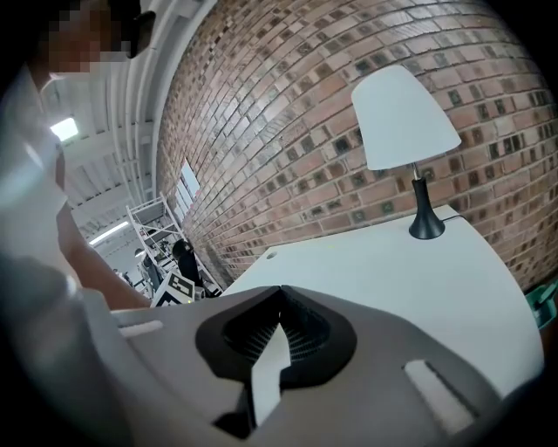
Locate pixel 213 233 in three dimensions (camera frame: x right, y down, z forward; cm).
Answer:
(-63.0, 10.7, 115.5)

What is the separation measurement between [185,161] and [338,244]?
1249mm

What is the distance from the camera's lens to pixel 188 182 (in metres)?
1.006

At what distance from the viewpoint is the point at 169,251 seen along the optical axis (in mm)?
1774

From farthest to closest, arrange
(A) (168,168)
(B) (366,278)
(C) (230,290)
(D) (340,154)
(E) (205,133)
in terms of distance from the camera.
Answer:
1. (A) (168,168)
2. (E) (205,133)
3. (C) (230,290)
4. (D) (340,154)
5. (B) (366,278)

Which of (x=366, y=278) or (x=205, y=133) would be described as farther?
(x=205, y=133)

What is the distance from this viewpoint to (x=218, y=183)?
0.772m

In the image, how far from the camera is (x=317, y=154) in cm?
40.5

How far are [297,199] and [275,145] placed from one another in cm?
23.3

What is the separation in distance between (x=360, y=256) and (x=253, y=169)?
54.4cm

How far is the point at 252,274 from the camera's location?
1.782 feet

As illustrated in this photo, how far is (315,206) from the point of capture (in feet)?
1.638

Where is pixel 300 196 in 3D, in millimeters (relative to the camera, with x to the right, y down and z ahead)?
(80, -101, 515)

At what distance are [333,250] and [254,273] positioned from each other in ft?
1.131

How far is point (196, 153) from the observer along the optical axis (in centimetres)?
76.9

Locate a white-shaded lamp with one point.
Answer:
[406,118]

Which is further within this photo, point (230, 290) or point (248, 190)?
point (248, 190)

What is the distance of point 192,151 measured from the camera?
0.793 m
